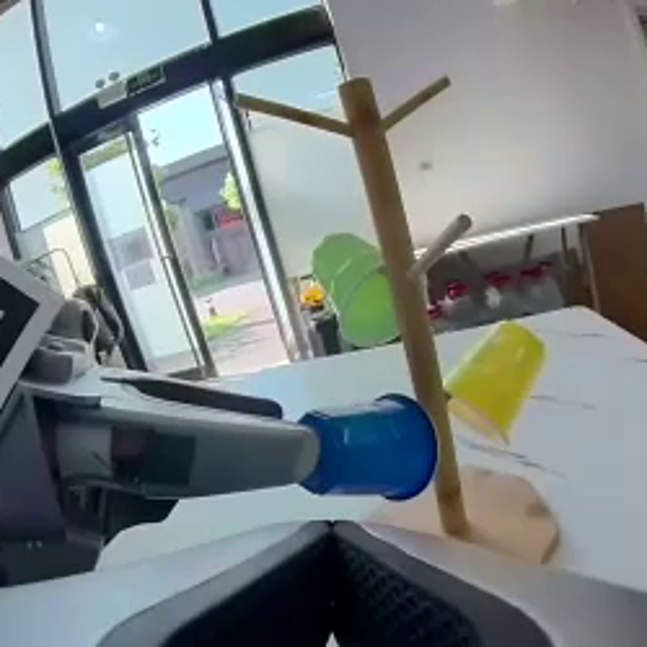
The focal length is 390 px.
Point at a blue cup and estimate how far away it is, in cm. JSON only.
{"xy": [376, 451], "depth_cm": 19.2}
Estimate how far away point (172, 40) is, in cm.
274.8
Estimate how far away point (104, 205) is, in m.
3.245
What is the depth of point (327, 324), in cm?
226.2
